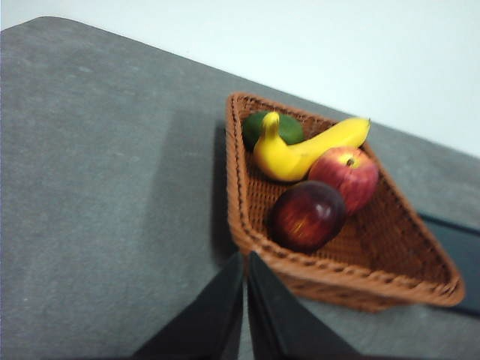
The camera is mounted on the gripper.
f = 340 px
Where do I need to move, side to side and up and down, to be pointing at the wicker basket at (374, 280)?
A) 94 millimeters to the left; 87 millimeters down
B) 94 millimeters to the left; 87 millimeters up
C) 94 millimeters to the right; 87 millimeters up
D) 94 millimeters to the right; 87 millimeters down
D
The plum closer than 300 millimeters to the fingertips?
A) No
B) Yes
B
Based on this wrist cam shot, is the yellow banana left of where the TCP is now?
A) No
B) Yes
A
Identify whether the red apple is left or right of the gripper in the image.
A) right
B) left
A
